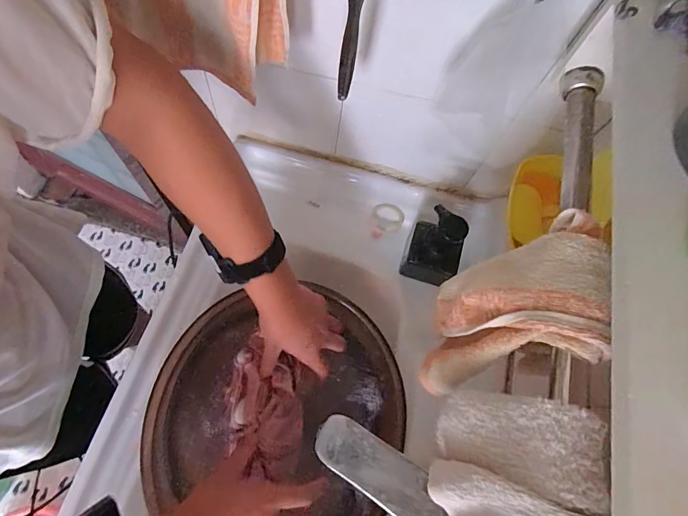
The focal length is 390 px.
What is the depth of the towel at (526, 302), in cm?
31.7
